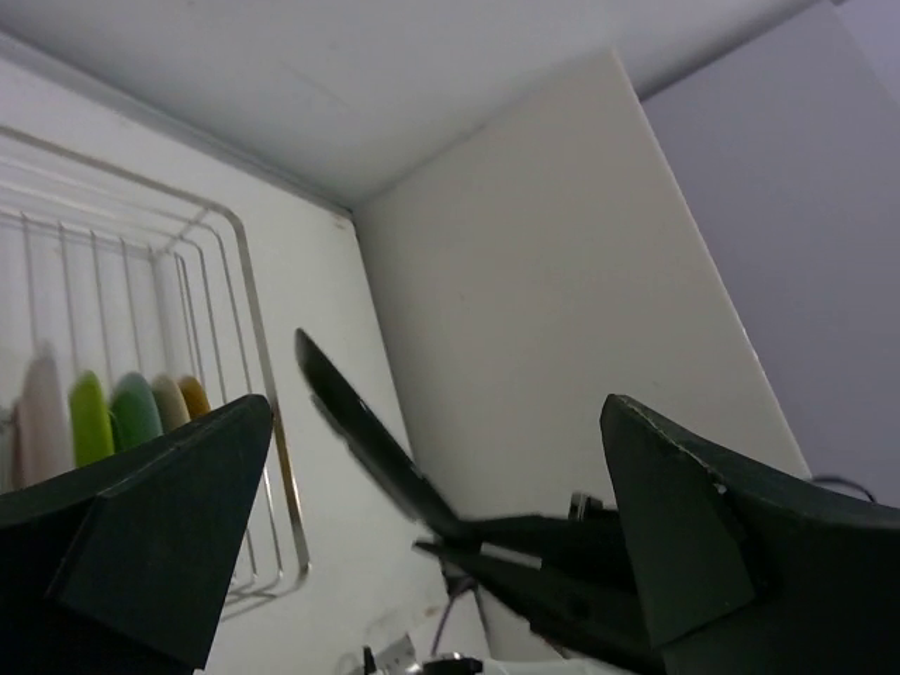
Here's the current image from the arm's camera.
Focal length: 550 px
(1) Whether the held plate at <359, 429> is to the gripper's right. Write 1 for yes and 0 for no.
Solution: 0
(2) Guess how far the held plate at <359, 429> is from the lens. Tell me briefly.
Solution: The distance between the lens and the held plate at <359, 429> is 0.24m.
